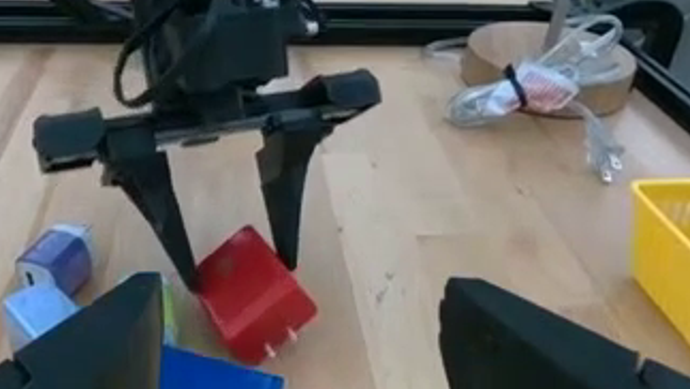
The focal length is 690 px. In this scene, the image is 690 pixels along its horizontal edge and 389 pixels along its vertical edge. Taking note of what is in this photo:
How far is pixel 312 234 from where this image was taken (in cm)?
43.8

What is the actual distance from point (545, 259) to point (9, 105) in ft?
1.378

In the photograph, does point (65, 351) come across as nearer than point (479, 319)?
Yes

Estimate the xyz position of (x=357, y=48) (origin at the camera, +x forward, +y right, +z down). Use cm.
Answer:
(69.2, 1.0, -14.5)

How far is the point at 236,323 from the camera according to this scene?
13.22 inches

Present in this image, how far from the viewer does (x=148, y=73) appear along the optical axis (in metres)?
0.355

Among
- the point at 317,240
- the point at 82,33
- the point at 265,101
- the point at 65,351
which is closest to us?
the point at 65,351

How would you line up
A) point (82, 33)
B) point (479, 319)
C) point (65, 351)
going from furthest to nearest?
point (82, 33)
point (479, 319)
point (65, 351)

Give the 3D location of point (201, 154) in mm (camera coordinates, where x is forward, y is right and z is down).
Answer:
(501, -107, -29)

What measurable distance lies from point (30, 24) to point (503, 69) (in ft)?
1.436

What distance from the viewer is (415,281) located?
0.411m

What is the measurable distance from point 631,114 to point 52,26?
0.528 meters

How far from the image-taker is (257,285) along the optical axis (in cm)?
35.0

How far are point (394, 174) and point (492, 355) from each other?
416 millimetres

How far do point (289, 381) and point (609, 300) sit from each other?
193 millimetres

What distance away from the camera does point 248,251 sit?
0.367m

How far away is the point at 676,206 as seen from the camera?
425mm

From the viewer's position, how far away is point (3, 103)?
21.05 inches

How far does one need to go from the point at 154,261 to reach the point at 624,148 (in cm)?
34.3

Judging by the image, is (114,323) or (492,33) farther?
(492,33)

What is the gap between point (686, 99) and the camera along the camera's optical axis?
61.1 centimetres

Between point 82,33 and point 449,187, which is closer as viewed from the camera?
point 449,187

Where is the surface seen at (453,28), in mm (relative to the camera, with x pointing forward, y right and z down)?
(712, 105, -165)
